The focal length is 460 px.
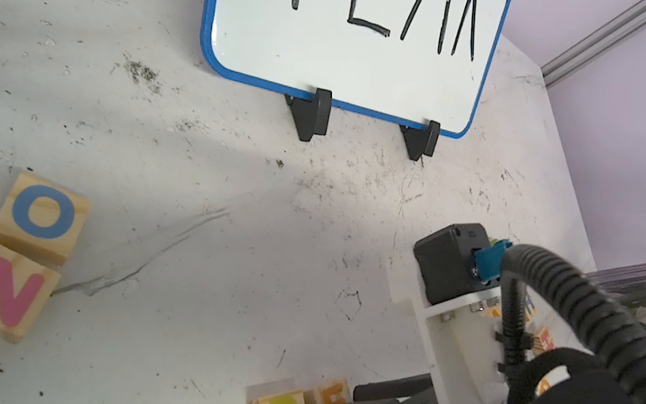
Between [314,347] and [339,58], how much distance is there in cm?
20.5

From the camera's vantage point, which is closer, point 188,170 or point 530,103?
point 188,170

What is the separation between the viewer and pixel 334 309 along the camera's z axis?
1.071 ft

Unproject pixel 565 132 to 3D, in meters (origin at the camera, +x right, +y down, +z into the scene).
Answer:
(0.462, -0.121, 0.838)

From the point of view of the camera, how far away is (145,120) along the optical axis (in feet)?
0.973

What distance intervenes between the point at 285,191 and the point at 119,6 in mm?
144

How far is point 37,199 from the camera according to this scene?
0.228 meters

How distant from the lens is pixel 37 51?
0.274 meters

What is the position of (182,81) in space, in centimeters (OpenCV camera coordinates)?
(-8.8, -7.0, 32.5)

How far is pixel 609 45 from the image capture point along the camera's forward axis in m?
0.795

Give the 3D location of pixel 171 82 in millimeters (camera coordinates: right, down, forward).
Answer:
(-94, -68, 319)

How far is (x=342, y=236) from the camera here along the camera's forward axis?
360 mm

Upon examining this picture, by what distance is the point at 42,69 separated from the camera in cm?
27.2

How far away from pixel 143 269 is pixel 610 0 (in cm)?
83.5

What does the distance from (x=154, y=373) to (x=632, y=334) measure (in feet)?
0.750

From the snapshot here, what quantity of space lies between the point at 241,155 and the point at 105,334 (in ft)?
0.466

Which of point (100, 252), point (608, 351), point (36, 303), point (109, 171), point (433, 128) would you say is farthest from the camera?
point (433, 128)

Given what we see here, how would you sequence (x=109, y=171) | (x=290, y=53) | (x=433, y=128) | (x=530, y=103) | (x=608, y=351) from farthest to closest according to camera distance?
(x=530, y=103) → (x=433, y=128) → (x=290, y=53) → (x=109, y=171) → (x=608, y=351)

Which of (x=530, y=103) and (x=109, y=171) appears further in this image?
(x=530, y=103)

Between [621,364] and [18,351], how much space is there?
23.4cm

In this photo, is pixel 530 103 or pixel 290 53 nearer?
pixel 290 53

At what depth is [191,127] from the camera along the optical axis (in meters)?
0.314

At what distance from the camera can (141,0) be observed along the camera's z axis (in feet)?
1.087
